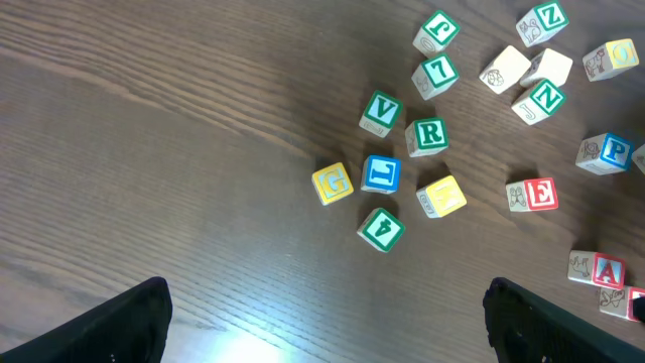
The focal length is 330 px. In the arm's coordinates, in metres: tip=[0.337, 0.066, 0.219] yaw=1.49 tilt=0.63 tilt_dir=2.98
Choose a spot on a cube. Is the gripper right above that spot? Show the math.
Cube: pixel (381, 230)
Spot straight below the gripper: (308, 256)
Gap right in the picture ≈ 0.065 m
Gap up in the picture ≈ 0.026 m
Picture right, in the arm's axes = (cos(yaw), sin(yaw)) = (cos(1.49), sin(1.49)) = (0.081, 0.997)
Picture up, in the arm's axes = (-sin(yaw), cos(yaw)) = (-0.997, 0.081)
Move = gap right × picture right + gap up × picture up = 0.065 × (0.081, 0.997) + 0.026 × (-0.997, 0.081) = (-0.021, 0.067) m
New position = tip + move = (0.337, 0.066) + (-0.021, 0.067) = (0.316, 0.133) m
Distance to move = √((-0.021)² + 0.067²) = 0.070 m
Lined up (within 0.02 m)? 0.070 ≥ 0.02, so no
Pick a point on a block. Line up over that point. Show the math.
Block: pixel (330, 179)
Spot straight below the gripper: (308, 256)
Gap right in the picture ≈ 0.017 m
Gap up in the picture ≈ 0.071 m
Picture right, in the arm's axes = (cos(yaw), sin(yaw)) = (cos(1.49), sin(1.49)) = (0.081, 0.997)
Picture up, in the arm's axes = (-sin(yaw), cos(yaw)) = (-0.997, 0.081)
Move = gap right × picture right + gap up × picture up = 0.017 × (0.081, 0.997) + 0.071 × (-0.997, 0.081) = (-0.069, 0.023) m
New position = tip + move = (0.337, 0.066) + (-0.069, 0.023) = (0.268, 0.089) m
Distance to move = √((-0.069)² + 0.023²) = 0.073 m
Lined up before the move (within 0.02 m)? 0.073 ≥ 0.02, so no
